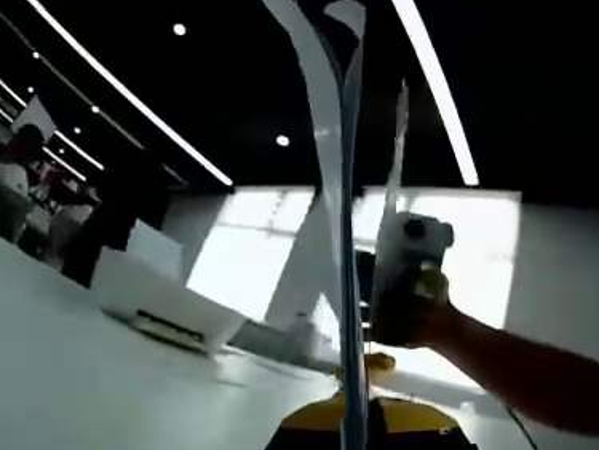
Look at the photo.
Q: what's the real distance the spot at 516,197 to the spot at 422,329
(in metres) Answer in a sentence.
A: The real-world distance between the spot at 516,197 and the spot at 422,329 is approximately 2.89 metres.
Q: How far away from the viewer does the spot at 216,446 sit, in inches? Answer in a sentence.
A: The spot at 216,446 has a depth from the camera of 10 inches.
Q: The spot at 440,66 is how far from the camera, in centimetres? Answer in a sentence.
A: The estimated depth of the spot at 440,66 from the camera is 172 centimetres.
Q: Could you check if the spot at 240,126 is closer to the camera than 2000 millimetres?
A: No.
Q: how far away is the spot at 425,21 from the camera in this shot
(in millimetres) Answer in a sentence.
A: Along the camera's viewing axis, the spot at 425,21 is 1504 millimetres out.
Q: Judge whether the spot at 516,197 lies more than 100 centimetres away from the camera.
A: Yes.
